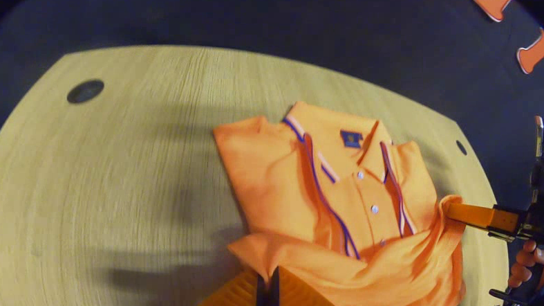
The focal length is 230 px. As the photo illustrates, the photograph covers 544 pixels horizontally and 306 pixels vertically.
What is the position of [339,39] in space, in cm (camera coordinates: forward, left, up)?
(34.1, -12.1, 23.7)

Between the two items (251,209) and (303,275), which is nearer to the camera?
(303,275)

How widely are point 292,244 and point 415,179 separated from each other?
23.2 cm

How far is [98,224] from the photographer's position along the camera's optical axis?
139mm

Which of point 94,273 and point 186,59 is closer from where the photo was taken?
point 94,273

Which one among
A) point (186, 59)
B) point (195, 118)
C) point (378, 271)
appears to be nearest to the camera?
point (378, 271)

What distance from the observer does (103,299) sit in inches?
3.89

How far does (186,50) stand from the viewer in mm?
327

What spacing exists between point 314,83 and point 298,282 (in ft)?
1.150

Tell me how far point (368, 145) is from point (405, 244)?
163 millimetres

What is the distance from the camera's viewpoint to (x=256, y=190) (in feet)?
0.662

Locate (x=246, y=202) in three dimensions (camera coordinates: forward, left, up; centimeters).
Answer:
(19.1, 2.3, -5.0)

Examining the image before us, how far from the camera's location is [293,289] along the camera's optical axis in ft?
0.340

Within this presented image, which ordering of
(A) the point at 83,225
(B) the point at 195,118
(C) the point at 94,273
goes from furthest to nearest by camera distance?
1. (B) the point at 195,118
2. (A) the point at 83,225
3. (C) the point at 94,273

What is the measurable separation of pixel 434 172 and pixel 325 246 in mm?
312

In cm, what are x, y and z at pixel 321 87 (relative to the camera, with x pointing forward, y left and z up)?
(36.8, -8.7, 13.2)

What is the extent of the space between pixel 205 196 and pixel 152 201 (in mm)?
50

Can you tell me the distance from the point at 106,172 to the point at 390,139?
388 millimetres

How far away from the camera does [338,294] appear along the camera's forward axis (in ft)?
0.501

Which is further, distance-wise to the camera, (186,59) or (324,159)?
(186,59)

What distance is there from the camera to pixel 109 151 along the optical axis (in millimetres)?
183

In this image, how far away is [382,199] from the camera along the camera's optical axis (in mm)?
249

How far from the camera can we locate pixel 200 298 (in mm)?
131
